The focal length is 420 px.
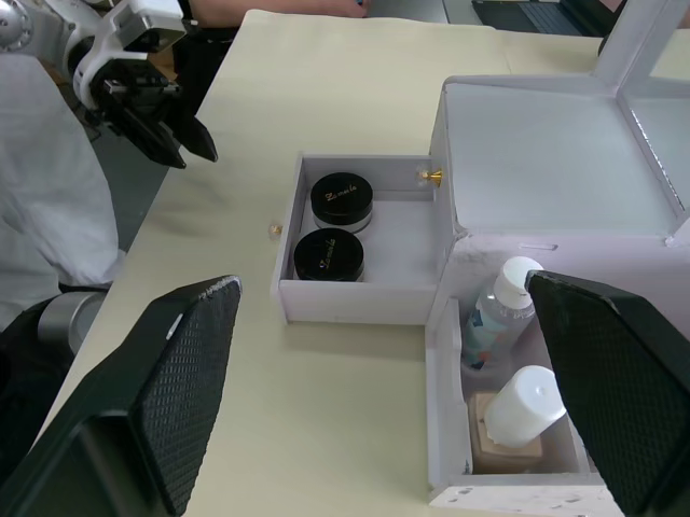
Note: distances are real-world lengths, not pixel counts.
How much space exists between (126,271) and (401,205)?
0.244 m

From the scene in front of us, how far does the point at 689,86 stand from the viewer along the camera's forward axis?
31.6 centimetres

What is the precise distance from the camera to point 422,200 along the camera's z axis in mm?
384

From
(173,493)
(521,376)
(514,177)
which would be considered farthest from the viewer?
(514,177)

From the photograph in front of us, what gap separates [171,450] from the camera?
6.3 centimetres

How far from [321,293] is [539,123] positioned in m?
0.194

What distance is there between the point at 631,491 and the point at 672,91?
0.361m

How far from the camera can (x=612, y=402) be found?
7.1 centimetres

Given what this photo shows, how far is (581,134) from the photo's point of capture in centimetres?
28.8

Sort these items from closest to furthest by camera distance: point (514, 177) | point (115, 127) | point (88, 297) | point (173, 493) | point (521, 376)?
point (173, 493), point (521, 376), point (514, 177), point (115, 127), point (88, 297)

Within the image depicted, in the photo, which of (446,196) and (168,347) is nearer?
(168,347)

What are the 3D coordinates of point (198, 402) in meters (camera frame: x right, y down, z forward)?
(-0.025, 0.026, 0.074)

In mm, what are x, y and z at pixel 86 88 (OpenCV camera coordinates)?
(-206, -131, 335)

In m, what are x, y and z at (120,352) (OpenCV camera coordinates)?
(-0.033, 0.015, 0.062)

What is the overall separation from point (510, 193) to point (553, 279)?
16.7 centimetres

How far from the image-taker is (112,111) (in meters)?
0.339

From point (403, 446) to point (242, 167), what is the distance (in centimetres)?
30.5

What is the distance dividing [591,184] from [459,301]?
0.106m

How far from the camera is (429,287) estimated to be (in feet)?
0.922

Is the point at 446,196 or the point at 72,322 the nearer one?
the point at 446,196

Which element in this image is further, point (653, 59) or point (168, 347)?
point (653, 59)

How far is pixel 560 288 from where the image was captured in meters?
0.089

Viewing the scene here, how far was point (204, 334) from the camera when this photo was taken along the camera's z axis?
0.253 feet
